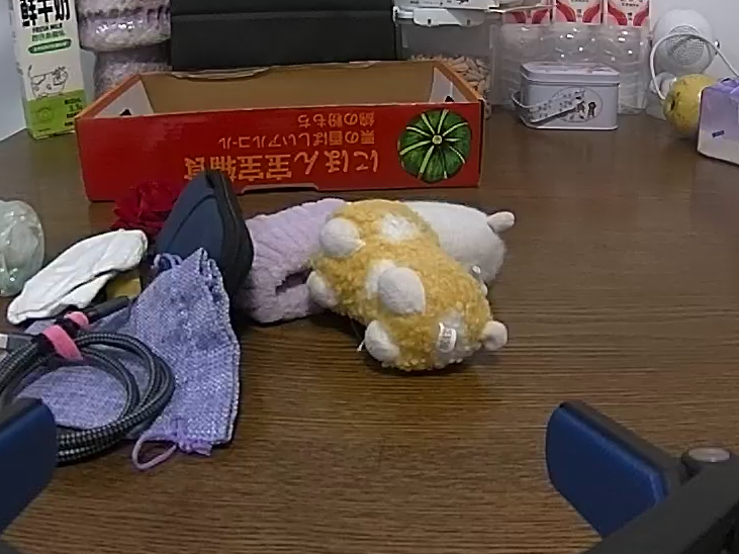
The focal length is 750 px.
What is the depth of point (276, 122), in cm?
57.3
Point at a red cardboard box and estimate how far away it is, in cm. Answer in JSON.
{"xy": [377, 122], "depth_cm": 57.3}
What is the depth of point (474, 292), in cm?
33.2
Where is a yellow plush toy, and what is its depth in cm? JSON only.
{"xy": [382, 268], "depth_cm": 34.4}
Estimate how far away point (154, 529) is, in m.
0.254
